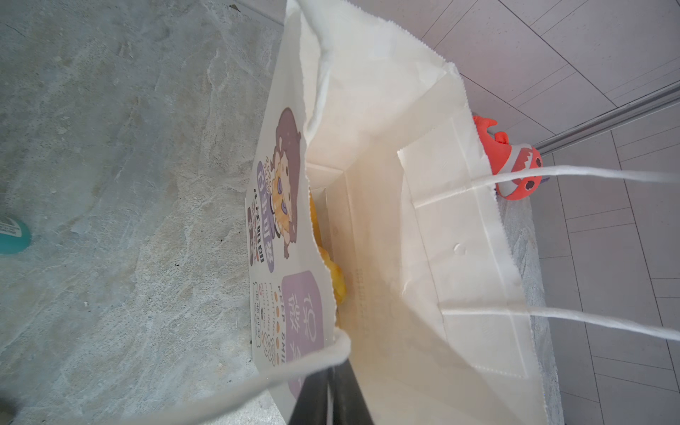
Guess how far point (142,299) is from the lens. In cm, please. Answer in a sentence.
The depth of point (142,299) is 27.3 centimetres.
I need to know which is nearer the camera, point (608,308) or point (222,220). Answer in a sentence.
Of point (608,308) and point (222,220), the one in front from the camera's view is point (222,220).
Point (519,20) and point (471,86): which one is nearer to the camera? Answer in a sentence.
Of the two, point (519,20) and point (471,86), the one nearest the camera is point (519,20).
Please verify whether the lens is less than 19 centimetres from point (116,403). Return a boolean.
False
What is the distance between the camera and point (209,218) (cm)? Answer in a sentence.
The camera is separated from point (209,218) by 32.0 centimetres.
